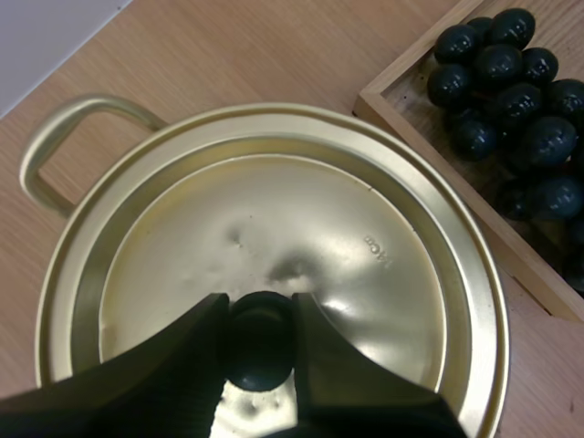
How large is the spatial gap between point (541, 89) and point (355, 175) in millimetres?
101

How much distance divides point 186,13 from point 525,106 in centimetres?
19.7

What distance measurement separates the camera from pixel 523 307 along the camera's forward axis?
196 millimetres

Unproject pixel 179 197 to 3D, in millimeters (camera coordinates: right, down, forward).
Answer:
(-48, -8, 142)

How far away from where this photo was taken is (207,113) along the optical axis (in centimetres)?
13.5

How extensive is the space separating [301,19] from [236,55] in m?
0.045

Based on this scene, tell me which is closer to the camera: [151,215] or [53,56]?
[151,215]

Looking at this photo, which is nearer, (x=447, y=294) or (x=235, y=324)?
(x=235, y=324)

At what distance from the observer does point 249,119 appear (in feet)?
0.441

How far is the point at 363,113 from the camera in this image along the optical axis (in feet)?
0.643

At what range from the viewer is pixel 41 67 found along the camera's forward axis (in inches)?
8.45

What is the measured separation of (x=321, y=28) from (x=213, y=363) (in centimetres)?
19.7

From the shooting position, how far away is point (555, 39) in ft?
0.648

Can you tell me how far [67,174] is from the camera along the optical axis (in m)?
0.214

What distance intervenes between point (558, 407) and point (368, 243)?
15.8cm

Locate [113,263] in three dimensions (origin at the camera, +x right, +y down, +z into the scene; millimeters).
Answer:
(-74, 18, 142)

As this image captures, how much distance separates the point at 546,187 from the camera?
0.147 meters

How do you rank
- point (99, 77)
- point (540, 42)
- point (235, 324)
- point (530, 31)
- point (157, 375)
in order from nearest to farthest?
point (157, 375) < point (235, 324) < point (530, 31) < point (540, 42) < point (99, 77)

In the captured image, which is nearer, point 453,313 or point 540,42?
point 453,313

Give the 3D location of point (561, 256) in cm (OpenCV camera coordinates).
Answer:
(14.0, 2.1, 18.7)

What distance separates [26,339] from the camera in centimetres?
20.7

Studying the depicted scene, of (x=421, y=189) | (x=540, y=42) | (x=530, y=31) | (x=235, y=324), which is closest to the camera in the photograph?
(x=235, y=324)

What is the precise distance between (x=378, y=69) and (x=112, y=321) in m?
0.191
